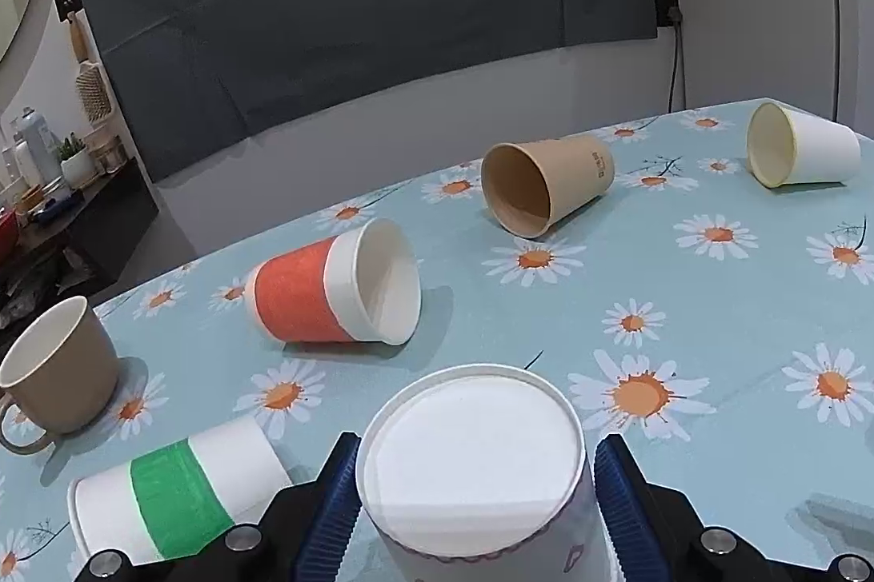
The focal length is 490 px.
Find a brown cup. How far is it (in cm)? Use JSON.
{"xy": [552, 177], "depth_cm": 31.2}
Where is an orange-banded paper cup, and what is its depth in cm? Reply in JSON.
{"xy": [352, 285], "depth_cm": 23.6}
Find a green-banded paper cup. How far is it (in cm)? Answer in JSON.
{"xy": [161, 505], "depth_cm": 14.4}
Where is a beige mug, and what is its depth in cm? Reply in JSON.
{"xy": [59, 372], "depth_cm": 24.0}
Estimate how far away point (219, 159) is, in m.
0.853
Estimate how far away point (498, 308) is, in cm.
29.3
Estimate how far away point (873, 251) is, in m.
0.268
